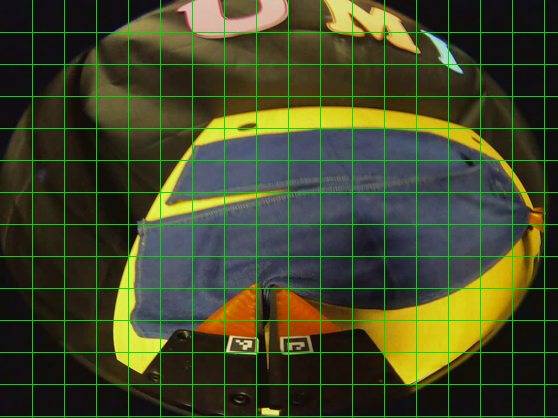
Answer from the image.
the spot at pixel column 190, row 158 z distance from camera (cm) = 34.8
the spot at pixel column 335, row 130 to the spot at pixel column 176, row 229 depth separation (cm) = 13.2
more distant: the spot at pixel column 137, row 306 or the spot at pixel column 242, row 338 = spot at pixel column 137, row 306
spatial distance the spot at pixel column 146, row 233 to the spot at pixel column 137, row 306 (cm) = 12.5
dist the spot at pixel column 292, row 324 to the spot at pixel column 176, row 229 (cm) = 20.9
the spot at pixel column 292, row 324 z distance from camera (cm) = 8.1
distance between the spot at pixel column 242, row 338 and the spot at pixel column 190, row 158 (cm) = 38.2
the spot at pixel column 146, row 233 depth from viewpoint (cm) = 22.2
